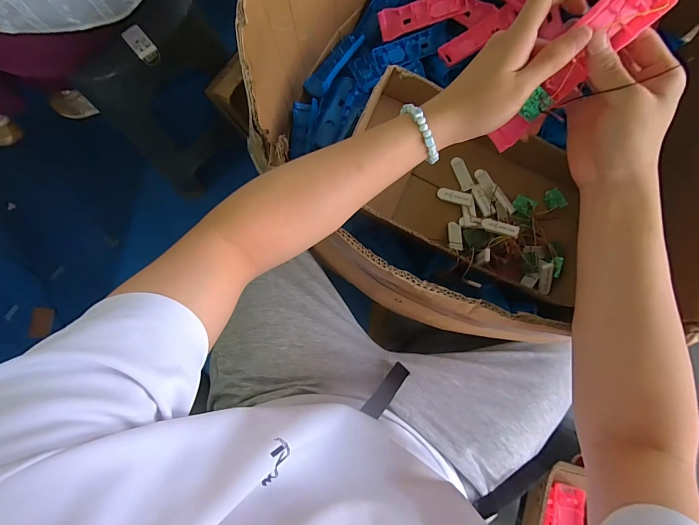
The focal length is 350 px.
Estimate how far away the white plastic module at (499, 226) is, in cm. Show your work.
Opposite edges: (480, 222), (518, 233)
True span: about 6.7 cm
Span in the image = sqrt((518 - 480)^2 + (233 - 222)^2) = 40 px
Distance = focal length * true span / span in the image = 350 * 6.7 / 40 = 58.6 cm
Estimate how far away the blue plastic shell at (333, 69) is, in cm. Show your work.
Opposite edges: (361, 34), (309, 94)
True span: about 15.3 cm
Span in the image = sqrt((361 - 309)^2 + (94 - 34)^2) = 79 px
Distance = focal length * true span / span in the image = 350 * 15.3 / 79 = 67.8 cm
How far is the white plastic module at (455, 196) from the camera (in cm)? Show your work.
Opposite edges: (436, 192), (474, 201)
True span: about 6.6 cm
Span in the image = sqrt((474 - 436)^2 + (201 - 192)^2) = 39 px
Distance = focal length * true span / span in the image = 350 * 6.6 / 39 = 59.2 cm
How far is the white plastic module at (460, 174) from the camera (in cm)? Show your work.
Opposite edges: (454, 157), (469, 190)
True span: about 6.4 cm
Span in the image = sqrt((469 - 454)^2 + (190 - 157)^2) = 36 px
Distance = focal length * true span / span in the image = 350 * 6.4 / 36 = 62.2 cm
